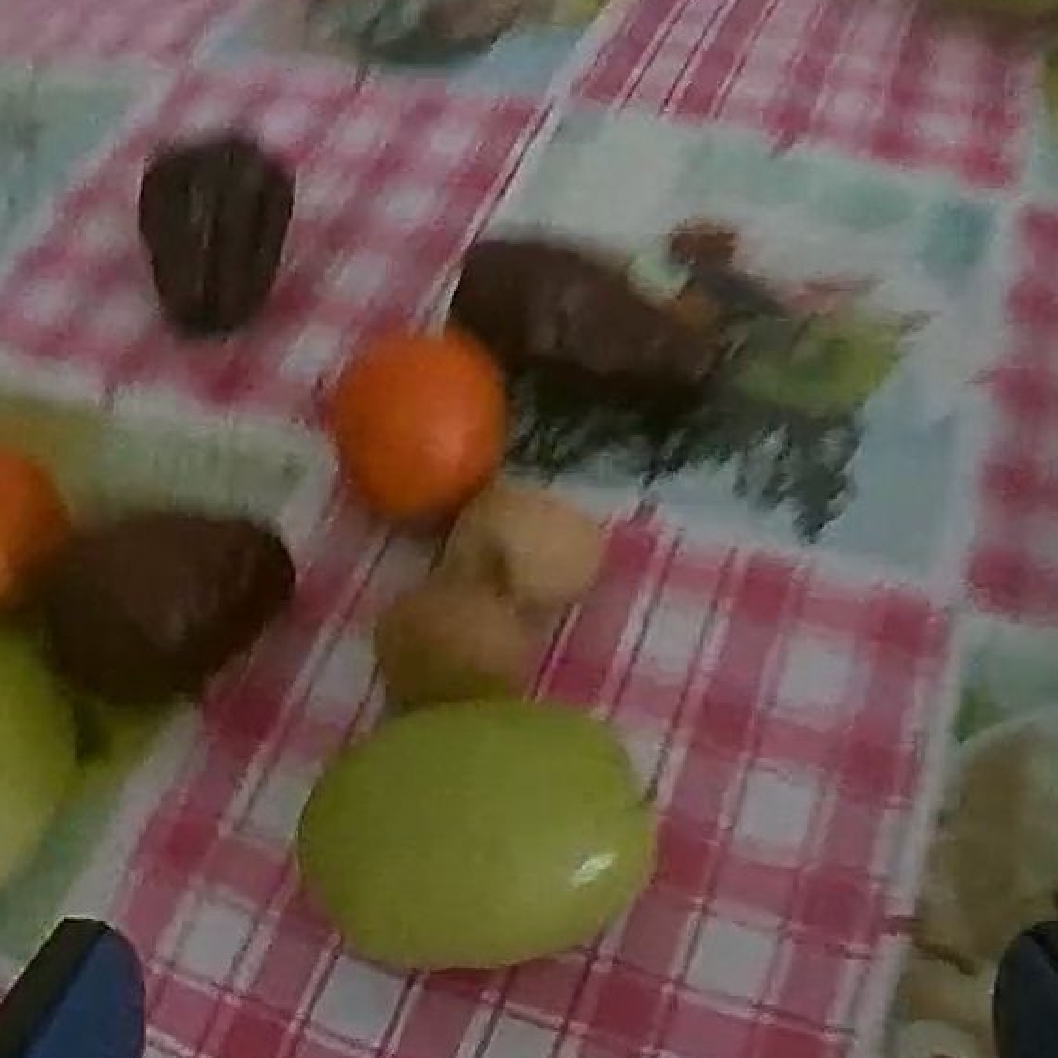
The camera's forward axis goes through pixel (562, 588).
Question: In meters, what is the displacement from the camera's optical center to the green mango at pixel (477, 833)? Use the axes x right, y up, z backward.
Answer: [-0.011, -0.028, -0.150]

